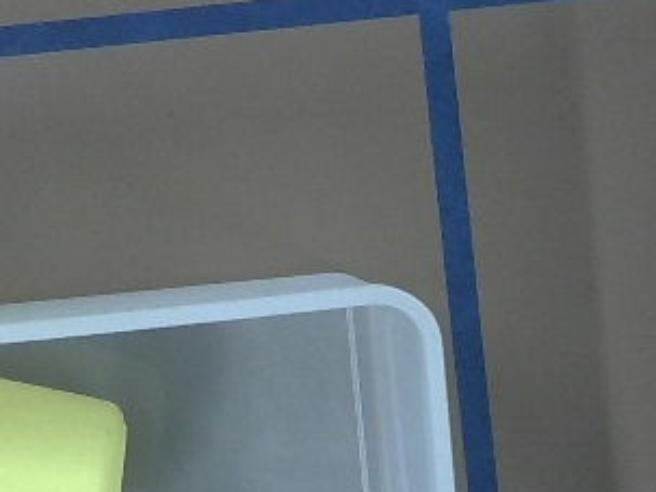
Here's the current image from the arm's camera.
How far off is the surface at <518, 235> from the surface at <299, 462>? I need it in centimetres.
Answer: 10 centimetres
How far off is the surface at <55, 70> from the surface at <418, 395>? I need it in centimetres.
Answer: 16 centimetres
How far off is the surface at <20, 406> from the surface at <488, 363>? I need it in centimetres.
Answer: 15 centimetres
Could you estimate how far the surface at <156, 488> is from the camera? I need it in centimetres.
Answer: 33 centimetres
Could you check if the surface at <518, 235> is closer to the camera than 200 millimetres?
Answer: no
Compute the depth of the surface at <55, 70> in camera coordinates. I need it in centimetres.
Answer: 32 centimetres
